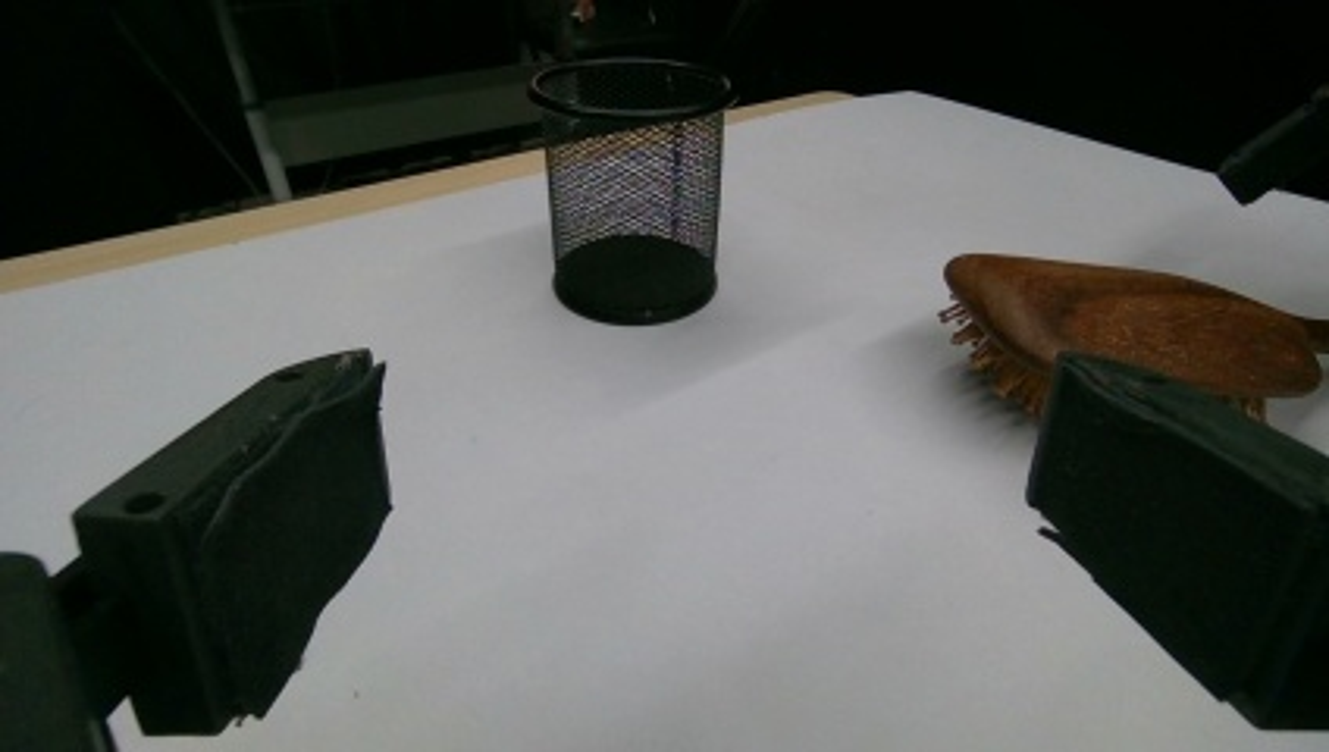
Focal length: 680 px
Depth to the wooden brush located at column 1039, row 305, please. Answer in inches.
about 9.6 inches

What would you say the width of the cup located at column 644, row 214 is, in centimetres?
about 7.4 centimetres

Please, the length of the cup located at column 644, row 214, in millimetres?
about 127 millimetres

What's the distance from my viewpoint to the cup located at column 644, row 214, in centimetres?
about 28.6 centimetres

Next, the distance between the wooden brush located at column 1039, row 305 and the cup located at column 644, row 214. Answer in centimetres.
about 15.6 centimetres

